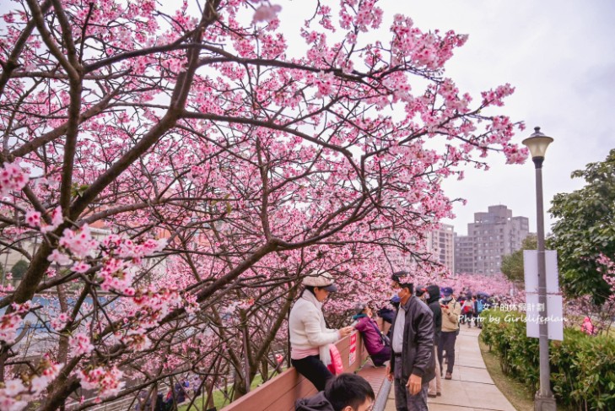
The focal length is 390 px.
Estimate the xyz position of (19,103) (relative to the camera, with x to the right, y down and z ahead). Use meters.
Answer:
(-2.22, -0.79, 3.02)

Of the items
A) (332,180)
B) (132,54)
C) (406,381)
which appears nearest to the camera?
(132,54)

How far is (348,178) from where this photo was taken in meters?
4.72

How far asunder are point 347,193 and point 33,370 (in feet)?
14.3

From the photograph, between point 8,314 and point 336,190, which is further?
point 336,190

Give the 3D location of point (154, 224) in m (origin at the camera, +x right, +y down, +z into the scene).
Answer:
(-1.10, 0.13, 2.83)

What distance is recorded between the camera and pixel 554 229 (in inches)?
527

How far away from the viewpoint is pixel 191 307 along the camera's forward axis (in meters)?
2.78

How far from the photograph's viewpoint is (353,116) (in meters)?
3.78

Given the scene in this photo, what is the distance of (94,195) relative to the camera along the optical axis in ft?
7.95

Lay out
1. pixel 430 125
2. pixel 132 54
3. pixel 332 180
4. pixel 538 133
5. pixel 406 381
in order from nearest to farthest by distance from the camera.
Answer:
pixel 132 54 < pixel 430 125 < pixel 406 381 < pixel 332 180 < pixel 538 133

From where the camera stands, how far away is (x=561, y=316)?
5.90 m

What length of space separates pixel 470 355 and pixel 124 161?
38.9 feet

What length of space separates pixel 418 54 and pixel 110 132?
4541 mm

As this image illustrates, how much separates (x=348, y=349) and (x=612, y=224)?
9652mm

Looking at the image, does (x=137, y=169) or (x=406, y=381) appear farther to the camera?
(x=137, y=169)

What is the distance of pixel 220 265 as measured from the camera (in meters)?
9.31

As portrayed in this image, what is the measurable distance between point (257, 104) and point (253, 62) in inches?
36.1

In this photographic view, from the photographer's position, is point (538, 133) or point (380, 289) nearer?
point (538, 133)

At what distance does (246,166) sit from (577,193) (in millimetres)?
11927

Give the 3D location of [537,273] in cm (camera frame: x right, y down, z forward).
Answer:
(362, 106, 617)

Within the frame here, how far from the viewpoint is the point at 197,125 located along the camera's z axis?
4.89 metres

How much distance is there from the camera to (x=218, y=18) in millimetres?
2158
